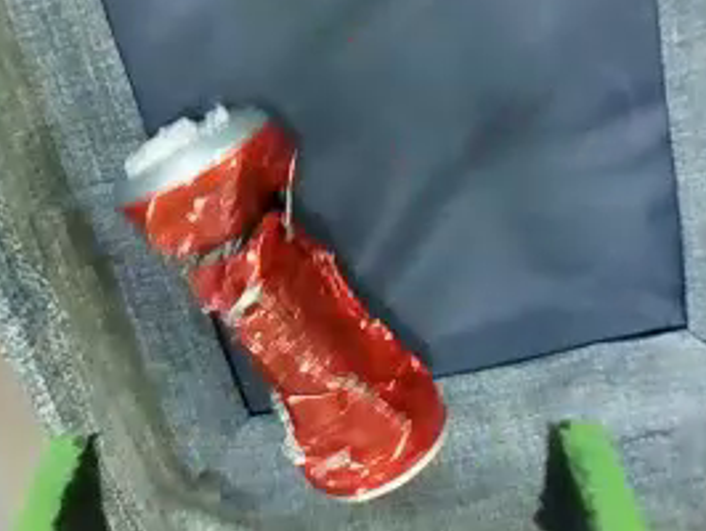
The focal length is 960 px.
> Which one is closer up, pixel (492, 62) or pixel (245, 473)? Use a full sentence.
Of pixel (492, 62) and pixel (245, 473), the one in front from the camera's view is pixel (492, 62).
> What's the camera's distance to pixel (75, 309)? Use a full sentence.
The range from the camera to pixel (75, 309) is 28.0 centimetres.
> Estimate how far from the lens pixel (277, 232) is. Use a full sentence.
Pixel (277, 232) lies at roughly 27.2 centimetres from the camera.
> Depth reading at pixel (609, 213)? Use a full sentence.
Pixel (609, 213) is at a depth of 30.6 centimetres.
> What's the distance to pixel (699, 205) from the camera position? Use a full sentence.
The estimated depth of pixel (699, 205) from the camera is 30.2 centimetres.
